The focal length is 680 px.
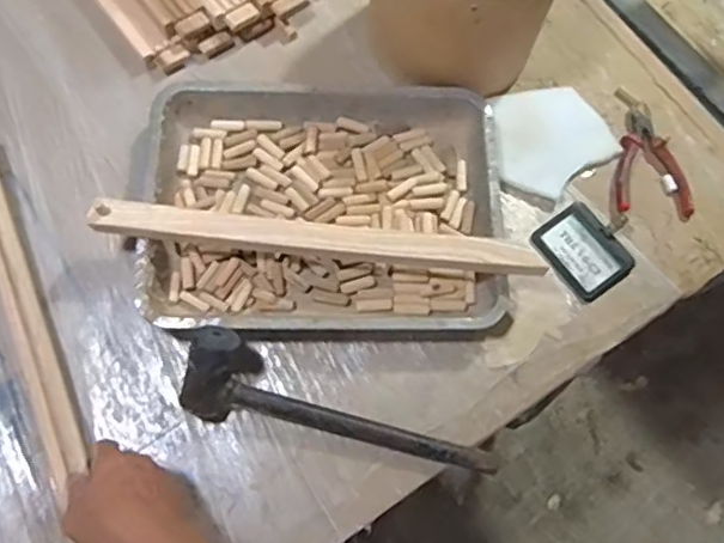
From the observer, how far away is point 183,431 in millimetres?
699

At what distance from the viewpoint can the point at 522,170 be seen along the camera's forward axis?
824 mm

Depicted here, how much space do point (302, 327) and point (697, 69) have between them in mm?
1025

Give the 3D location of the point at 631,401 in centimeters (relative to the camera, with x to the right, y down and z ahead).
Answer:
(60.9, 29.4, 154.1)

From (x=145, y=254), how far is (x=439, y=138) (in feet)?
1.207

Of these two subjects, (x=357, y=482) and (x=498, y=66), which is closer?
(x=357, y=482)

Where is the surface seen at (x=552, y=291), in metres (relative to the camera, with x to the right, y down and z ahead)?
(0.217, 0.022, 0.775)

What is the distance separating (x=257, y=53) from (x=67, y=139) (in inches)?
10.02

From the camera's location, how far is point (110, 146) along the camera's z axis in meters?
0.802

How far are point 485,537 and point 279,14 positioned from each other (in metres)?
1.099

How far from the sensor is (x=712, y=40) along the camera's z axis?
4.512ft

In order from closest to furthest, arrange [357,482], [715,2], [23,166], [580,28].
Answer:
[357,482], [23,166], [580,28], [715,2]

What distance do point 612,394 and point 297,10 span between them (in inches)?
43.99

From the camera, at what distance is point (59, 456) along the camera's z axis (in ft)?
2.240

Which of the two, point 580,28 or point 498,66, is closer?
point 498,66

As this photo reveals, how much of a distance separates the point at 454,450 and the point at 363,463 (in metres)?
0.094

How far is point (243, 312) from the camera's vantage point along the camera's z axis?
0.731 meters

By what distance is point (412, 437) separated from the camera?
69.7 centimetres

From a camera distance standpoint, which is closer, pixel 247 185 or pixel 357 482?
pixel 357 482

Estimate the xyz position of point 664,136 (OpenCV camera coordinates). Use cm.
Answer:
(37.1, -16.5, 83.5)

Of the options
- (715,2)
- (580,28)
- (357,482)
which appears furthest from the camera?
(715,2)

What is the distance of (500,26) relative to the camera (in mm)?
711

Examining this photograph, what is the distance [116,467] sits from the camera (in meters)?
0.590
